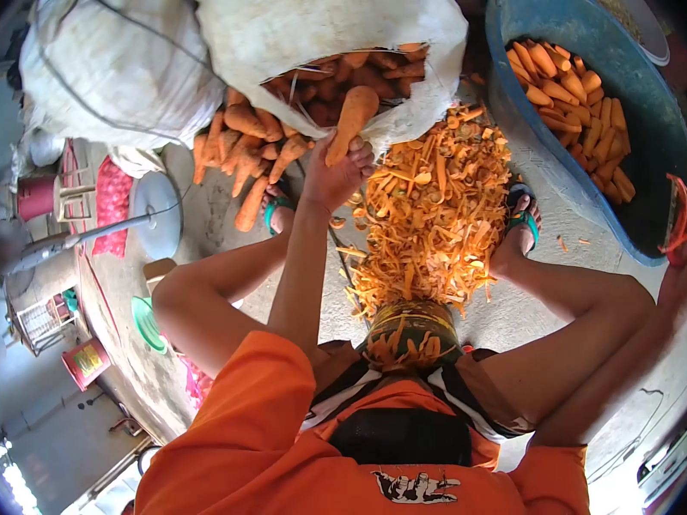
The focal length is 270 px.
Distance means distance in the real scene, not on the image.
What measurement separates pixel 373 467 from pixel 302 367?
0.502ft

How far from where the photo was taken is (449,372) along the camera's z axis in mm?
410

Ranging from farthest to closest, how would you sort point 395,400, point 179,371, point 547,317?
point 179,371
point 547,317
point 395,400

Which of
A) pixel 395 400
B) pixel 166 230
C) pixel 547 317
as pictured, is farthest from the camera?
pixel 166 230

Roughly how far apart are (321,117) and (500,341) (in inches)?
32.99

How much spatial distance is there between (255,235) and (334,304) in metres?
0.342

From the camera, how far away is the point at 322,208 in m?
0.415

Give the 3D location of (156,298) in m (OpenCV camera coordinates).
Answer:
(-0.300, 0.067, 0.348)

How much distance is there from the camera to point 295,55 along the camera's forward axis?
37.9 centimetres

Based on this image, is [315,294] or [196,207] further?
[196,207]

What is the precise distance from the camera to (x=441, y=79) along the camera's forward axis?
0.454 m

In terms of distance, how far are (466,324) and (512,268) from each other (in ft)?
0.900

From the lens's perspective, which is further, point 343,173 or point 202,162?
point 202,162

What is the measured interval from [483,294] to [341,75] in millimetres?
723

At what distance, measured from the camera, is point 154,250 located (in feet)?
3.384

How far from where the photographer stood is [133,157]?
2.530 feet

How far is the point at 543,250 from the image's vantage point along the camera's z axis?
2.019 feet

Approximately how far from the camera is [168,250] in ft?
3.264

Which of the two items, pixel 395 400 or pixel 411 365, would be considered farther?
pixel 411 365

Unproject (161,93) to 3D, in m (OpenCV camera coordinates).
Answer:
(-0.397, -0.362, 0.395)

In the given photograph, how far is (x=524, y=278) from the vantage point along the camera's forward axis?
48.7cm

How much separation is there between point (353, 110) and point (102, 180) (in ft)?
4.046

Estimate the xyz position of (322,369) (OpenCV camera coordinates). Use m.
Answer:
(-0.033, 0.179, 0.397)
